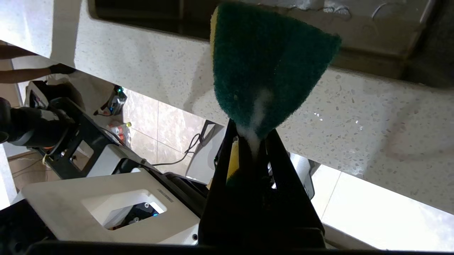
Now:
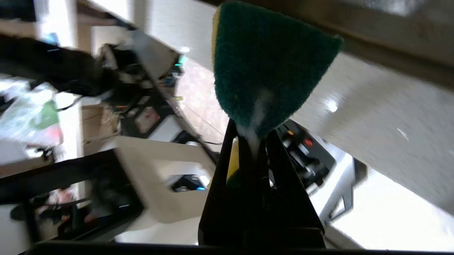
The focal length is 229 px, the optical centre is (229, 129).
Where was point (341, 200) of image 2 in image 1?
hidden
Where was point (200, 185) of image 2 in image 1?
[155, 212]
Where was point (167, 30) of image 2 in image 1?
[83, 57]
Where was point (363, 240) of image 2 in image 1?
[331, 220]
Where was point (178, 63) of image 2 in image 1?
[119, 89]
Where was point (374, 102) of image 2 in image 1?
hidden
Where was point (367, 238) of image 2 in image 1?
[335, 217]
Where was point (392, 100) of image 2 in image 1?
hidden
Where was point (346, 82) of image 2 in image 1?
hidden
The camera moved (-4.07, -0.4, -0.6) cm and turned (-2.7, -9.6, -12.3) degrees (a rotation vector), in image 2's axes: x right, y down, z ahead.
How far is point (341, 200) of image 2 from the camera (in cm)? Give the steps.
Same point in image 1: hidden, so can't triangulate
Depth: about 95.4 cm
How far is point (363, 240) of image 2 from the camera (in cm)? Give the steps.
Same point in image 1: (331, 220)
Lens distortion: small
With the camera's turn undone = (331, 220) rotated by (2.7, 9.6, 12.3) degrees = (355, 240)
Parallax in x = 355 - 363 = -8 px, too small to triangulate
Depth: about 109.9 cm
